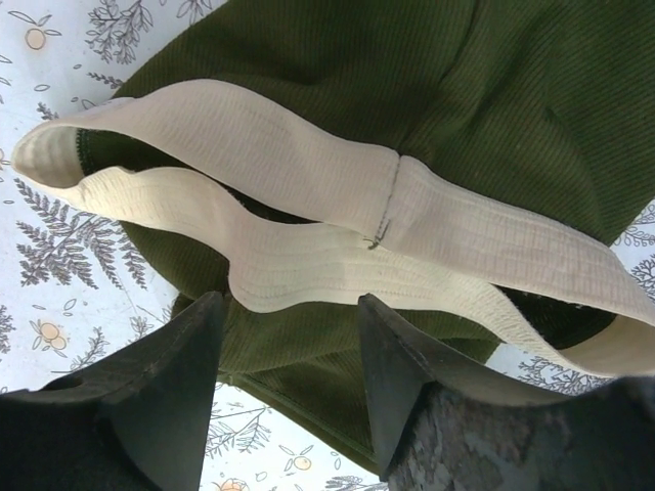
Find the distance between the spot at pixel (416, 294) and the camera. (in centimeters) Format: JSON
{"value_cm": 17.1}
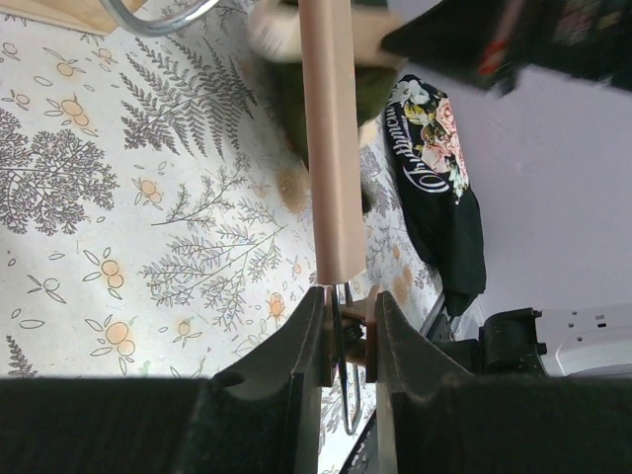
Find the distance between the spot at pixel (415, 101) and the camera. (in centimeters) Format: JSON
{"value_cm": 66.1}
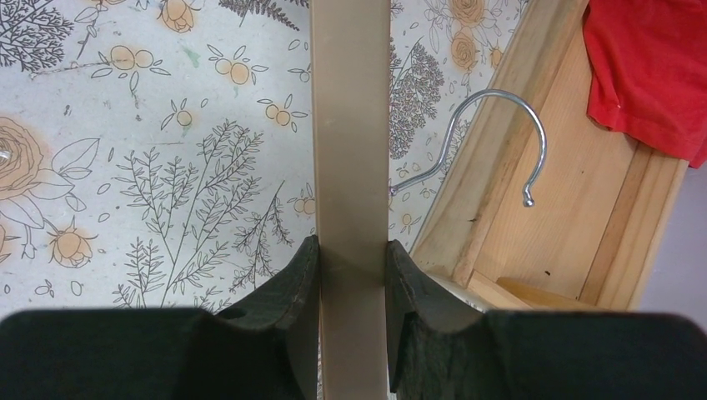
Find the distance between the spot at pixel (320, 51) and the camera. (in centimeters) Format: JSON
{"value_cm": 12.0}
